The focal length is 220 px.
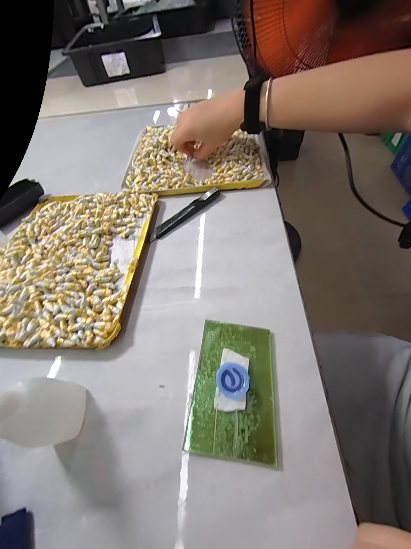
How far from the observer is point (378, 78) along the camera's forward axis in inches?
9.55

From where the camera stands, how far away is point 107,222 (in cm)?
31.1

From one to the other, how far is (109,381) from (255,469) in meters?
0.139

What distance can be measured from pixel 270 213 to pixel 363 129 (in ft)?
0.484

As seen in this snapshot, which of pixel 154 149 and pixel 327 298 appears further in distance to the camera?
pixel 327 298

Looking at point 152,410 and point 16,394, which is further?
point 152,410

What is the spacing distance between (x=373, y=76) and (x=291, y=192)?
1.638 m

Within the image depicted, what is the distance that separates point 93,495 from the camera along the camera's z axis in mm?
160

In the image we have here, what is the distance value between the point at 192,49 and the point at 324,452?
1.301 metres

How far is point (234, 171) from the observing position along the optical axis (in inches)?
13.87

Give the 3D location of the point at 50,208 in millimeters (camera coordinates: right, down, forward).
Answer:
(-247, -105, 350)

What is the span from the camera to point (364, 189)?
1.364m

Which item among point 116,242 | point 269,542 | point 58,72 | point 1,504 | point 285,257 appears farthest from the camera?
point 58,72

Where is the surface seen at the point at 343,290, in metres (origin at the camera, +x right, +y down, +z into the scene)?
(0.694, 0.078, 1.105)

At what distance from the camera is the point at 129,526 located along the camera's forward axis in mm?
148

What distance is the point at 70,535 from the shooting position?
0.489ft

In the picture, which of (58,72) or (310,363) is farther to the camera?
(58,72)

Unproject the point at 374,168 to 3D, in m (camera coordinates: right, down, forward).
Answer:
(0.975, -0.613, 1.271)

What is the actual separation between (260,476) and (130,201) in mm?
353

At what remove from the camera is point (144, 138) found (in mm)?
437

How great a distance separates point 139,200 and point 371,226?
1.577 metres

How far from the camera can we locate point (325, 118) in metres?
0.286

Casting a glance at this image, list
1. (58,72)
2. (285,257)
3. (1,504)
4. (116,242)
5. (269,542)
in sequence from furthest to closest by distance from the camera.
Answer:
1. (58,72)
2. (116,242)
3. (285,257)
4. (1,504)
5. (269,542)
